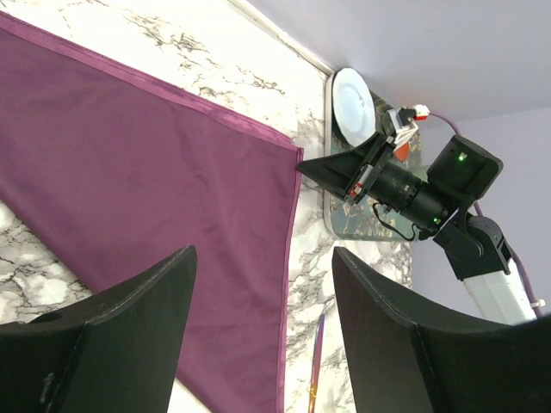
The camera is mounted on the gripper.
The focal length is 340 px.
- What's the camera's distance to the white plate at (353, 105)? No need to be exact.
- 63 centimetres
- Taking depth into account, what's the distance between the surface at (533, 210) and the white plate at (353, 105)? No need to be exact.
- 49 centimetres
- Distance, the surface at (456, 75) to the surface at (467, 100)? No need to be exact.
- 13 centimetres
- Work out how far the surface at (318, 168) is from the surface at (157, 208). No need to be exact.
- 23 centimetres
